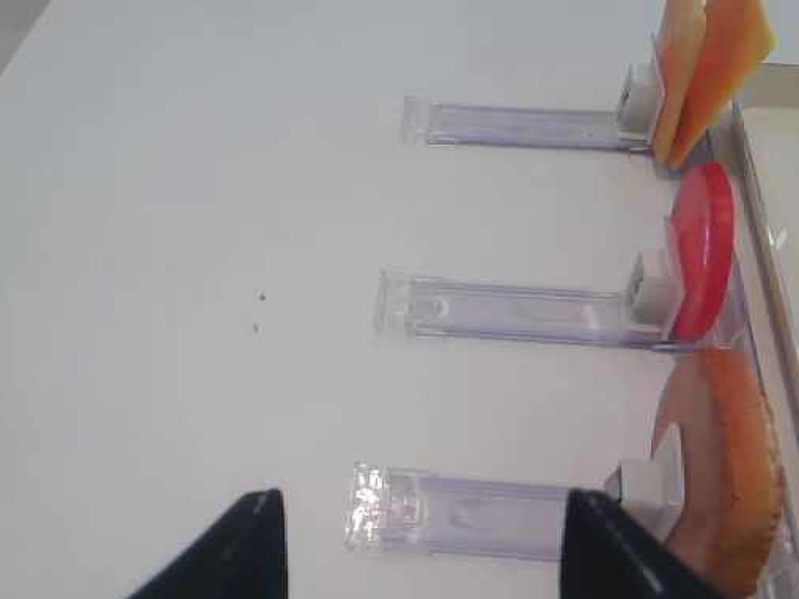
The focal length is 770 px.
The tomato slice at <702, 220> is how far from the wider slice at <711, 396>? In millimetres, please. approx. 105 mm
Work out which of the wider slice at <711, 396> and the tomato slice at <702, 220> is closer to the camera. the wider slice
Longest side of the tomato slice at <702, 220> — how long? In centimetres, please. approx. 7.7 cm
